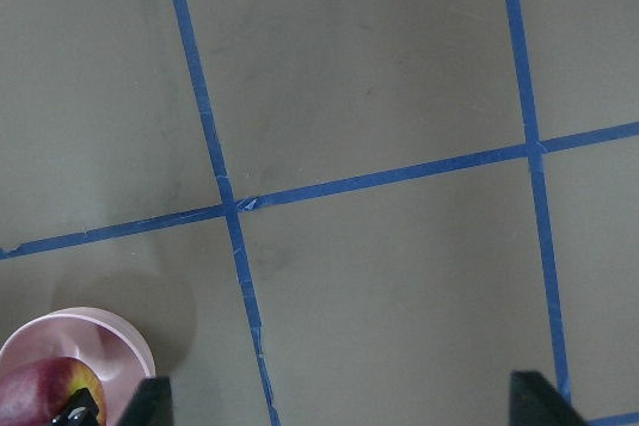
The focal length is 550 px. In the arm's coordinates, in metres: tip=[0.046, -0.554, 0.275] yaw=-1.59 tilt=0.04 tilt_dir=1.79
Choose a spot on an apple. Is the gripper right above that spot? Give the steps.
Apple: pixel (29, 395)
Where the gripper would land: (328, 221)
Gap right in the picture ≈ -0.195 m
Gap up in the picture ≈ -0.093 m
Picture right, in the arm's axes = (cos(yaw), sin(yaw)) = (cos(-1.59), sin(-1.59)) = (-0.019, -1.000)
Picture up, in the arm's axes = (-sin(yaw), cos(yaw)) = (1.000, -0.019)
Move = gap right × picture right + gap up × picture up = -0.195 × (-0.019, -1.000) + (-0.093) × (1.000, -0.019) = (-0.089, 0.197) m
Target = tip + move = (0.046, -0.554) + (-0.089, 0.197) = (-0.043, -0.357) m
Distance to move = √((-0.089)² + 0.197²) = 0.216 m
Lined up (within 0.02 m)? 0.216 ≥ 0.02, so no
